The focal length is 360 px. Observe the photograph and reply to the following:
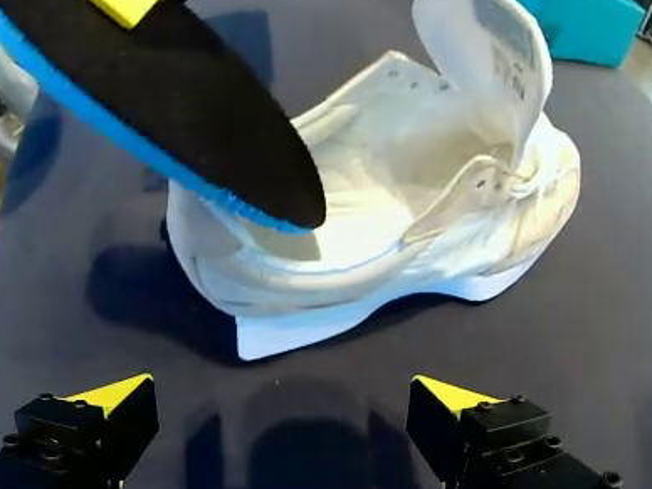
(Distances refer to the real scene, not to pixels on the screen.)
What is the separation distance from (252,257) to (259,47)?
32.0cm

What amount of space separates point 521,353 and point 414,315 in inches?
3.24

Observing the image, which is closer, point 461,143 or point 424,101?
point 424,101

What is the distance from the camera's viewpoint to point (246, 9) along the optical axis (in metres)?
0.399

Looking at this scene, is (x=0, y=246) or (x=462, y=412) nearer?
(x=462, y=412)

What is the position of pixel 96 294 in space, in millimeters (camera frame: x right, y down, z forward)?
(-159, 35, 208)

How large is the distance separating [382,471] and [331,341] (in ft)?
0.275

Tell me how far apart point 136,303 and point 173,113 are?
177 mm

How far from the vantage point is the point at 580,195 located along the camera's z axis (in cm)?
26.9

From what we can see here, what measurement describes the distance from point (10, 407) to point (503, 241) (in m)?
0.351

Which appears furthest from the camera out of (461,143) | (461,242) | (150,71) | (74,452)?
(461,143)

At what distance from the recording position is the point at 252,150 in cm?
10.1

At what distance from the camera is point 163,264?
0.727ft

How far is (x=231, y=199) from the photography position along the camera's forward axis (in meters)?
0.081

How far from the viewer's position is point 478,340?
206 millimetres

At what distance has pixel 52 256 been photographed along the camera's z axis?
0.219 m

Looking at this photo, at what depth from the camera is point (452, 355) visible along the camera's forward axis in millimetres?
202

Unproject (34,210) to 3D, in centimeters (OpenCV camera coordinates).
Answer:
(-26.1, -3.3, 23.9)

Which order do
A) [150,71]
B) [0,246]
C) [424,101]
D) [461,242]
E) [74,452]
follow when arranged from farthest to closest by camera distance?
[0,246], [424,101], [461,242], [150,71], [74,452]

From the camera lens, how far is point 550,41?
14.04 inches

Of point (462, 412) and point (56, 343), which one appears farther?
point (56, 343)

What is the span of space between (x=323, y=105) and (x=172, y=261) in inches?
5.61

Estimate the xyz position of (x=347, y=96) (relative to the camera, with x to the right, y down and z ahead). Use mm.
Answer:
(12, -72, 163)
